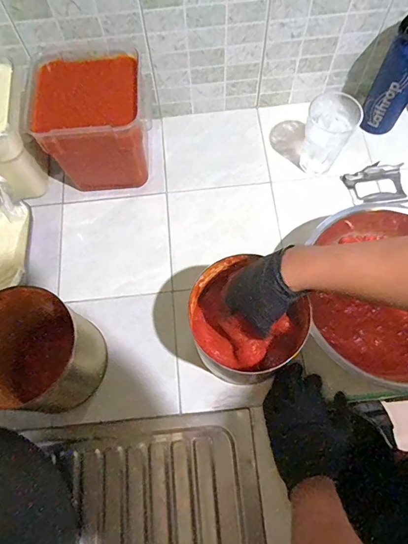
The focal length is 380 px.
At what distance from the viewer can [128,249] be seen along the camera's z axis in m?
0.69

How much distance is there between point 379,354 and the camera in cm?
57.4

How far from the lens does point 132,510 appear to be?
55.6 centimetres

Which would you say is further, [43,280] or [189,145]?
[189,145]

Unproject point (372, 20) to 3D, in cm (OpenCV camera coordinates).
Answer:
(28.5, -42.4, 64.1)

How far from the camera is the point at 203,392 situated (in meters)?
0.59

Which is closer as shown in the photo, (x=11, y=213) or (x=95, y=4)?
(x=95, y=4)

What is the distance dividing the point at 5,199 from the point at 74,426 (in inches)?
15.82

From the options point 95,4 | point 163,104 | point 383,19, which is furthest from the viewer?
point 163,104

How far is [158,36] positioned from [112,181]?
0.843 feet

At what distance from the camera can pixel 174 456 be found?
22.58 inches

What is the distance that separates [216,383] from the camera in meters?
0.60

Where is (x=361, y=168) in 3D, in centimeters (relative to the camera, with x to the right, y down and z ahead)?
(30.2, -19.8, 72.6)

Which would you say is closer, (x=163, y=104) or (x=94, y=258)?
(x=94, y=258)

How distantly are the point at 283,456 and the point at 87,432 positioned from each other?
0.29 meters

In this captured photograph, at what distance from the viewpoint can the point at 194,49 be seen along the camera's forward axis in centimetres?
65.3

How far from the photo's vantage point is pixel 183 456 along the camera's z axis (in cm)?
57.3

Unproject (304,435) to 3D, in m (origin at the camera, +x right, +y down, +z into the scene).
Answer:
(0.144, 0.234, 0.541)

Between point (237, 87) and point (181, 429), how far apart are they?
631mm

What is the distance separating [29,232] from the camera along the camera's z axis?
0.69m

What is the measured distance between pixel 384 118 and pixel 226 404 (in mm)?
593

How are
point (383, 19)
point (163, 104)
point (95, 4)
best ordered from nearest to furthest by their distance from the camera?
point (95, 4)
point (383, 19)
point (163, 104)

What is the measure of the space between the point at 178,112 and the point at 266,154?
20.4 cm
